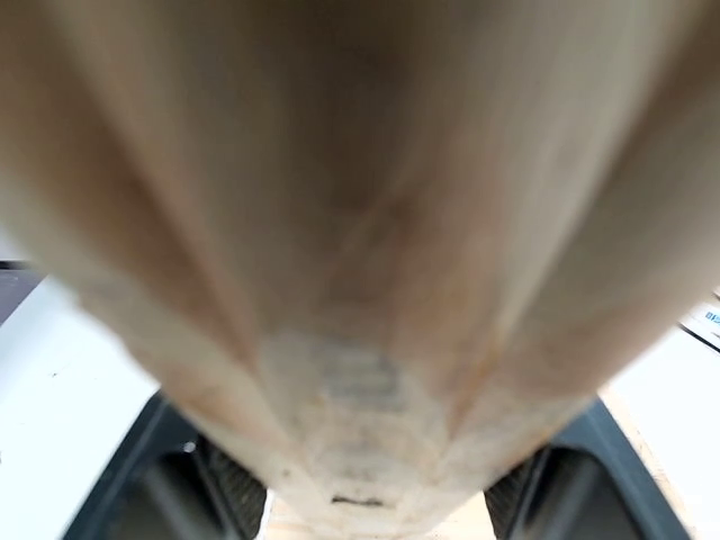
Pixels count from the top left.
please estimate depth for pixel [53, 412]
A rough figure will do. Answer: 22 cm
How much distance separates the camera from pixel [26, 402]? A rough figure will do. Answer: 22 cm
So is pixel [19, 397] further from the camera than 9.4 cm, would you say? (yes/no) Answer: yes
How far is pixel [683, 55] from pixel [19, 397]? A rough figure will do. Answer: 34 cm
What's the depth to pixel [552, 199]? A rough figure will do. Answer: 4 cm
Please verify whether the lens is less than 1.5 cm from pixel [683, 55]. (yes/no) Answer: no
